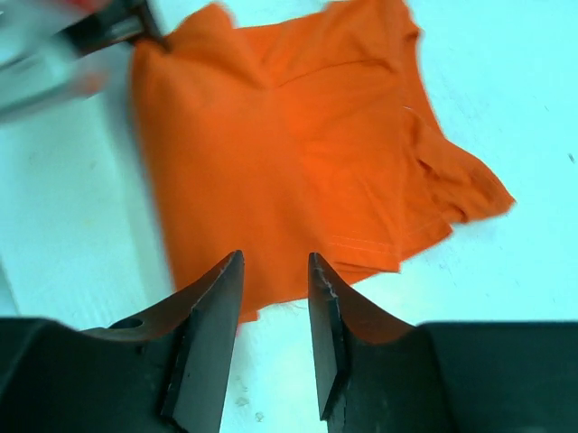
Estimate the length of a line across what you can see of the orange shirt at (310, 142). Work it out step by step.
True size: about 22.0 cm
Edge pixels: (270, 25), (357, 280)
Apparent size = sqrt((357 - 270)^2 + (280 - 25)^2) = 269 px
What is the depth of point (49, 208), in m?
0.23
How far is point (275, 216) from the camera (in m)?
0.21
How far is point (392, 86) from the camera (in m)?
0.30
